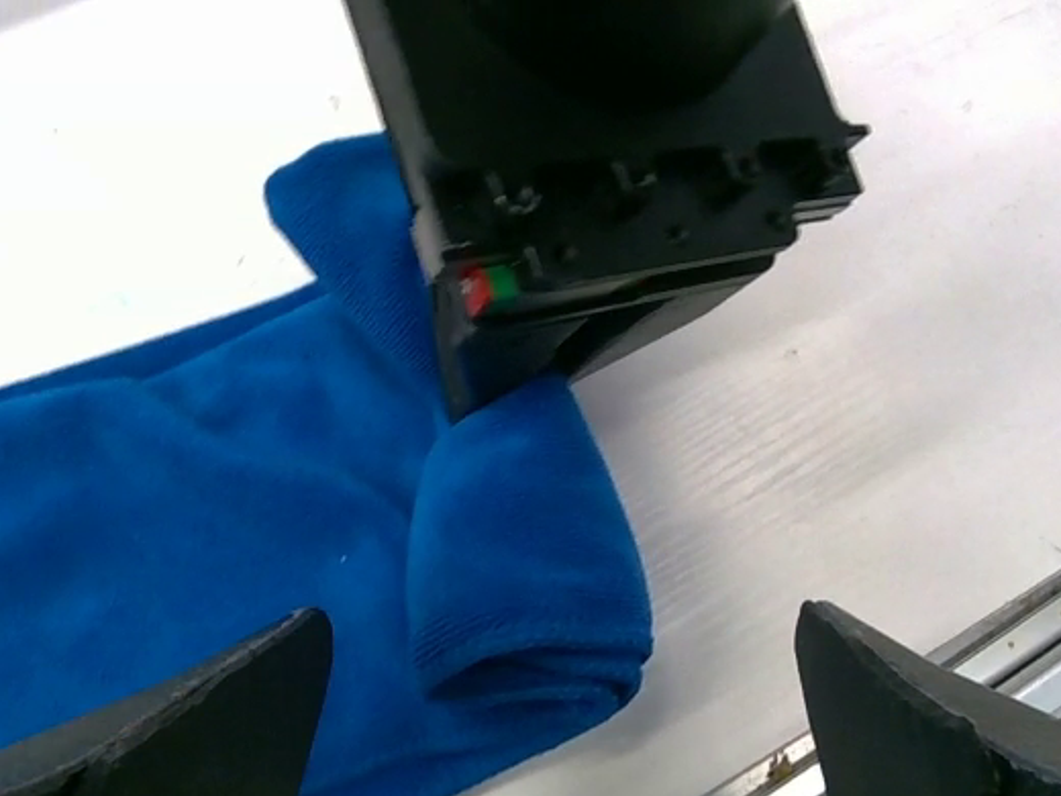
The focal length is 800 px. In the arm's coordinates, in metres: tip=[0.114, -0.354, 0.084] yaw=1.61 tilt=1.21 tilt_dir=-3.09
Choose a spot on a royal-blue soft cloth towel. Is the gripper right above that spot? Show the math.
Royal-blue soft cloth towel: pixel (172, 492)
Spot straight below the gripper: (570, 639)
Error right in the picture: about -0.121 m
Error up in the picture: about 0.053 m
Picture right, in the arm's axes = (cos(yaw), sin(yaw)) = (cos(1.61), sin(1.61)) = (-0.039, 0.999)
Picture up, in the arm's axes = (-sin(yaw), cos(yaw)) = (-0.999, -0.039)
Move = error right * picture right + error up * picture up = -0.121 * (-0.039, 0.999) + 0.053 * (-0.999, -0.039) = (-0.048, -0.123) m
Target = tip + move = (0.114, -0.354) + (-0.048, -0.123) = (0.066, -0.477) m
Length of the move = sqrt((-0.048)^2 + (-0.123)^2) = 0.132 m
Lined up (within 0.02 m)? 0.132 >= 0.02, so no
